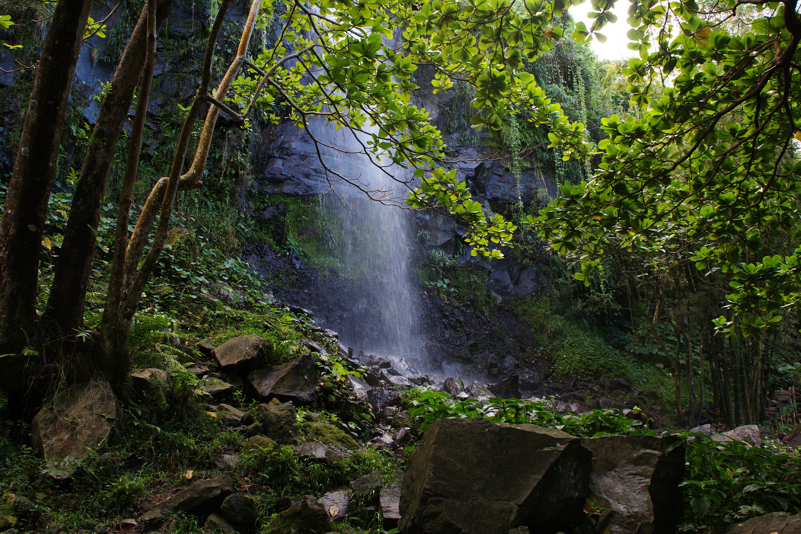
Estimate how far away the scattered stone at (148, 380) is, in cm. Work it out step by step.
Edge pixels: (132, 380), (170, 378)
Physical span ≈ 27.6 cm
Span in the image = sqrt((170 - 132)^2 + (380 - 378)^2) = 38 px
Focal length ≈ 390 px
Distance = focal length * physical span / span in the image = 390 * 27.6 / 38 = 283.3 cm
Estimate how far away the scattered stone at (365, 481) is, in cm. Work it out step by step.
Edge pixels: (351, 489), (380, 475)
Physical span ≈ 23.7 cm
Span in the image = sqrt((380 - 351)^2 + (489 - 475)^2) = 32 px
Distance = focal length * physical span / span in the image = 390 * 23.7 / 32 = 288.8 cm
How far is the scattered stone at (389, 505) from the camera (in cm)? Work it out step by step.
Edge pixels: (391, 483), (389, 529)
Physical span ≈ 30.6 cm
Span in the image = sqrt((391 - 389)^2 + (529 - 483)^2) = 46 px
Distance = focal length * physical span / span in the image = 390 * 30.6 / 46 = 259.4 cm
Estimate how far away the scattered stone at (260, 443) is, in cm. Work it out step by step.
Edge pixels: (244, 448), (279, 445)
Physical span ≈ 25.6 cm
Span in the image = sqrt((279 - 244)^2 + (448 - 445)^2) = 35 px
Distance = focal length * physical span / span in the image = 390 * 25.6 / 35 = 285.3 cm
